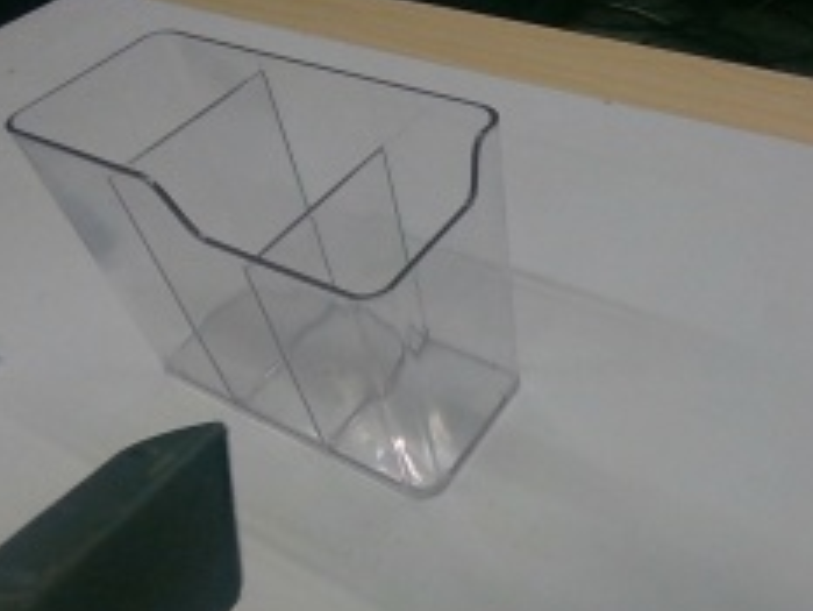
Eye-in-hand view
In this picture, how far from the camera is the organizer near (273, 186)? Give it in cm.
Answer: 24.2
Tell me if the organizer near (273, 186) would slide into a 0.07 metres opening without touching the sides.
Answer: nope
